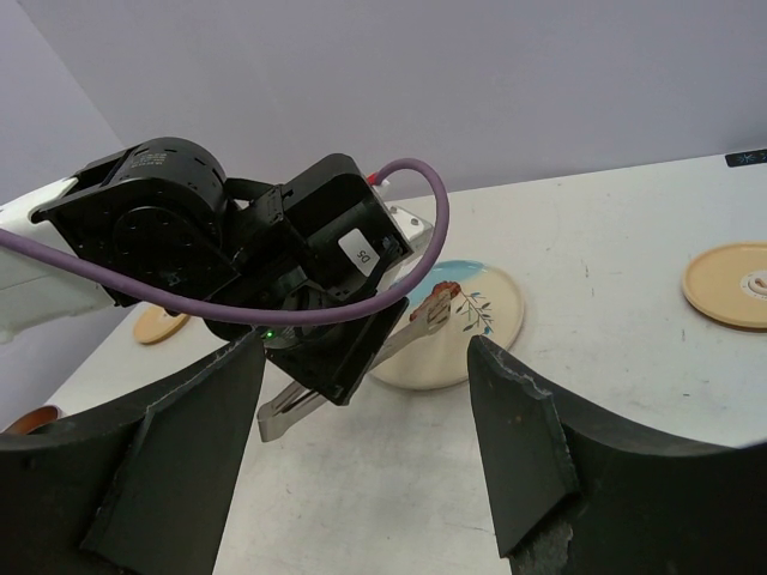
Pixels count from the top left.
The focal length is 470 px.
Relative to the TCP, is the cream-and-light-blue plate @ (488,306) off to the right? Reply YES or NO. YES
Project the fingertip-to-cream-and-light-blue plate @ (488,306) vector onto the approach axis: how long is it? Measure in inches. 10
